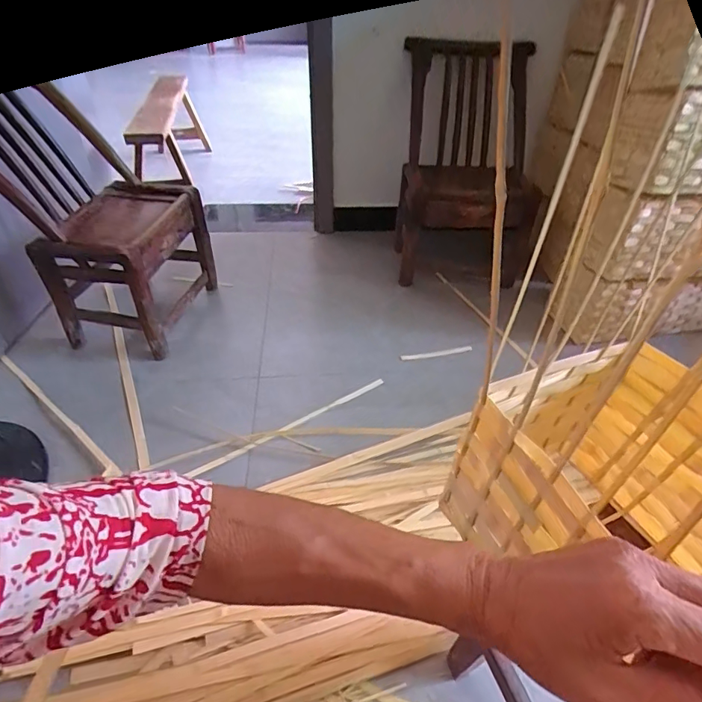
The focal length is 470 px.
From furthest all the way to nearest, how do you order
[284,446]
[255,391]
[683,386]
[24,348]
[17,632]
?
[24,348]
[255,391]
[284,446]
[683,386]
[17,632]

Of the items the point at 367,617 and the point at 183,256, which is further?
the point at 183,256

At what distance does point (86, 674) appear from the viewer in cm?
69.3

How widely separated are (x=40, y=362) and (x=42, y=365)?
1.3 centimetres

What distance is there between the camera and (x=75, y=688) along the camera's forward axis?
2.225ft

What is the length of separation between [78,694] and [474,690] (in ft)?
1.876

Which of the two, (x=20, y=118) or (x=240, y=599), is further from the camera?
(x=20, y=118)

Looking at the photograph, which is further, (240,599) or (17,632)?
(240,599)

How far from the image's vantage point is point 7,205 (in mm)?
1098

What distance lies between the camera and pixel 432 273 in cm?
155.1

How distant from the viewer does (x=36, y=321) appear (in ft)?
4.335

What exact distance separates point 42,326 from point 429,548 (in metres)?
1.397

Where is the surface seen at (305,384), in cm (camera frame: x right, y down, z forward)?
(-11.5, 8.3, 117.4)

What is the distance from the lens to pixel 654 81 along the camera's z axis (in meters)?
1.006

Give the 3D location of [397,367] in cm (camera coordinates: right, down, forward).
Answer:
(12.2, 4.2, 122.7)

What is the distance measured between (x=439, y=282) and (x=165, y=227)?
0.849m

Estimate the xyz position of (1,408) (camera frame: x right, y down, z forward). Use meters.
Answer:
(-0.873, 0.143, 1.172)

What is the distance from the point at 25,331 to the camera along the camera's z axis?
136.1cm

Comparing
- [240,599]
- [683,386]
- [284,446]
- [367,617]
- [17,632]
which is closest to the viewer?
[17,632]

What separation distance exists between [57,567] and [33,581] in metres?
0.012

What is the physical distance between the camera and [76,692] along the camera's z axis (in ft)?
2.209

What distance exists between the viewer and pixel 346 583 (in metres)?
0.278

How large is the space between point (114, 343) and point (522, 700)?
118.3 centimetres
